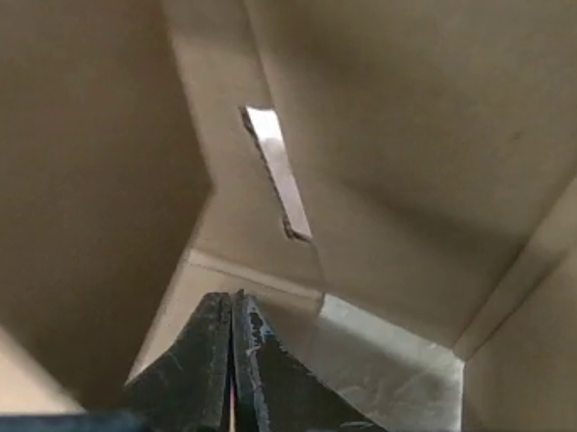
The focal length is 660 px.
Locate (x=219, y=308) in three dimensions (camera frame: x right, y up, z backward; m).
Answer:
(-0.014, -0.018, -0.132)

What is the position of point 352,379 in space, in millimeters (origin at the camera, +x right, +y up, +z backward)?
(15, -38, -155)

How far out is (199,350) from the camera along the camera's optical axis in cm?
10.5

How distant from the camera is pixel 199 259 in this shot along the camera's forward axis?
0.168 meters

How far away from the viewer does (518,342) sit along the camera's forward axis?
0.396ft

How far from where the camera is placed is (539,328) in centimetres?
11.2

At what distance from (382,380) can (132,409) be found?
8.4 centimetres

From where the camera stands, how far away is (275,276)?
162 millimetres

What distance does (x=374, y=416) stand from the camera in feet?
0.505

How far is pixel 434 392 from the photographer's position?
5.94 inches

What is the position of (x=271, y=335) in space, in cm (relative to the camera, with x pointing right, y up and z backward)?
(-0.3, -2.1, -11.5)

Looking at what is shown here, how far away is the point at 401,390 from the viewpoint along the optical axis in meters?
0.153

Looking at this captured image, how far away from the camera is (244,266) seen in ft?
0.537
